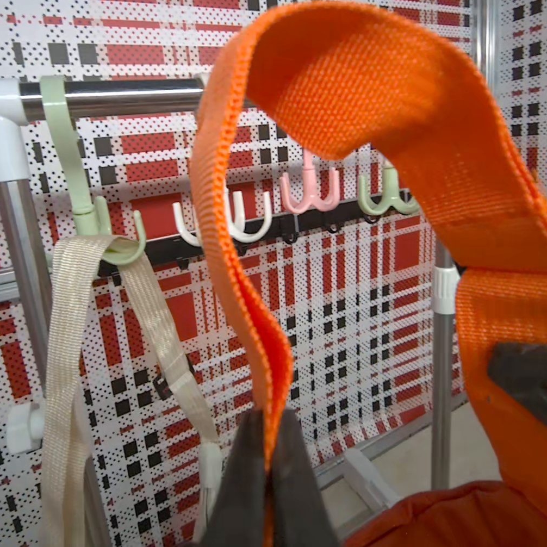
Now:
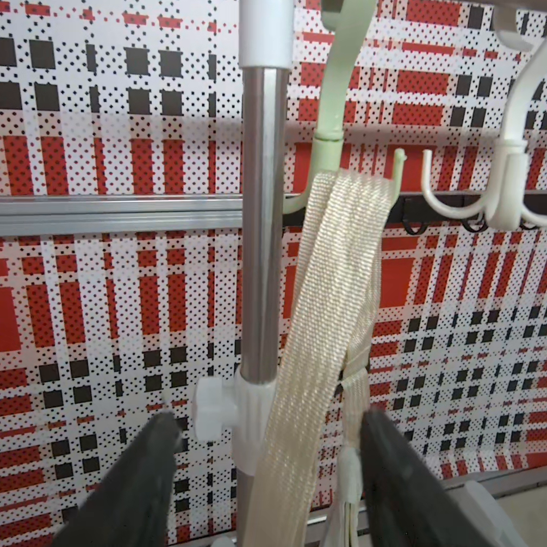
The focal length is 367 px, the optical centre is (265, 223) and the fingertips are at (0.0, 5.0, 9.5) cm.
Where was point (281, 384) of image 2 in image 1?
[49, 389]
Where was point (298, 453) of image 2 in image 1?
[64, 433]
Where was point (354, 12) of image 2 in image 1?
[58, 136]
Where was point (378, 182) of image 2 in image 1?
[98, 240]
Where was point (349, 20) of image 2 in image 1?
[57, 140]
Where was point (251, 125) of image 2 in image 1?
[7, 218]
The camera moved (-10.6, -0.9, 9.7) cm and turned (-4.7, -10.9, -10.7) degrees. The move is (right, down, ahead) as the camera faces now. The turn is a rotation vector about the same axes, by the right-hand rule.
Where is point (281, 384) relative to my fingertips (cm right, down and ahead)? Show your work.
Same point in image 1: (49, 389)
Lens distortion: small
Without the rotation = (49, 389) rotated by (4.7, 10.9, 10.7) degrees = (118, 310)
Disparity in x = 118 − 281 = -163 px
Pixels from centre = 118 − 265 = -147 px
Depth = (focal length × move right − pixels from centre × move ahead) / disparity = (367 × (-10.6) − (-147) × 9.7) / (-163) = (-3890.2 − (-1425.9)) / (-163) = -2464.3 / (-163) = 15.1 cm
Right of the camera ≈ 0.7 cm
Down from the camera ≈ 6.2 cm
From the fingertips = (right, down, depth) − fingertips = (0.7, 6.2, 15.1) − (0.0, 5.0, 9.5) = (0.7, 1.2, 5.6) cm
Would the fingertips close on that exact spot? no
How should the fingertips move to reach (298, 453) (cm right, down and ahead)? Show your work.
Same point in image 1: (64, 433)
Lens distortion: small
Without the rotation = (64, 433) rotated by (4.7, 10.9, 10.7) degrees = (125, 350)
Disparity in x = 125 − 298 = -173 px
Pixels from centre = 125 − 265 = -140 px
Depth = (focal length × move right − pixels from centre × move ahead) / disparity = (367 × (-10.6) − (-140) × 9.7) / (-173) = (-3890.2 − (-1358)) / (-173) = -2532.2 / (-173) = 14.6 cm
Right of the camera ≈ 1.3 cm
Down from the camera ≈ 8.6 cm
From the fingertips = (right, down, depth) − fingertips = (1.3, 8.6, 14.6) − (0.0, 5.0, 9.5) = (1.3, 3.6, 5.1) cm
Would the fingertips close on that exact spot? no
